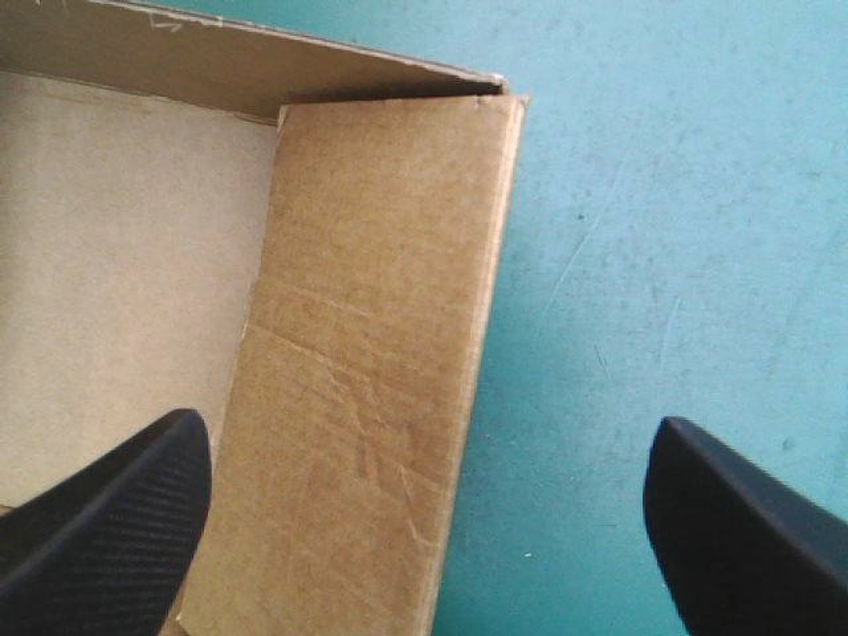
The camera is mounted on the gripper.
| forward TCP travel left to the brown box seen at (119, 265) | 153 mm |
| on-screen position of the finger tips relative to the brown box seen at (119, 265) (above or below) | below |
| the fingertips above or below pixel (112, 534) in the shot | above |
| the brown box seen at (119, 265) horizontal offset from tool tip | left: 126 mm |
